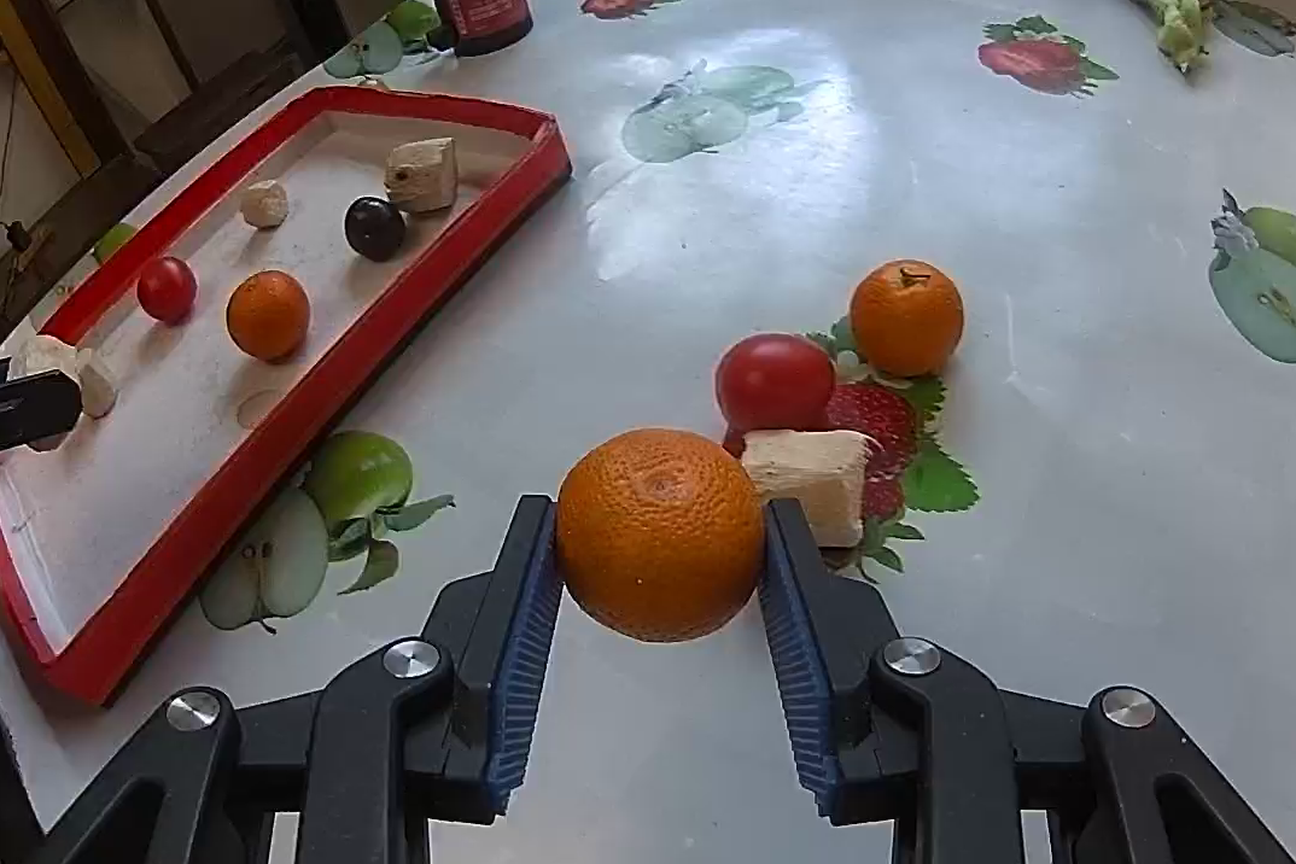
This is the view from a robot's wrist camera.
Query: If the beige chunk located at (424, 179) gets picked up only if it is not closer to the camera than the tomato located at (771, 380), does the beige chunk get picked up?
(A) yes
(B) no
Result: (A)
Query: Suppose each object is pasted where the other one was. Is the beige chunk now to the right or left of the tomato located at (771, 380)?
(A) right
(B) left
Result: (A)
Query: Moving the center of a region of interest from the orange located at (658, 517) over to the beige chunk, is the horizontal move to the right or left?
(A) left
(B) right
Result: (A)
Query: Assuming they are the same real size, which would fill more of this camera's frame, the orange located at (658, 517) or the beige chunk?
(A) the orange
(B) the beige chunk
Result: (A)
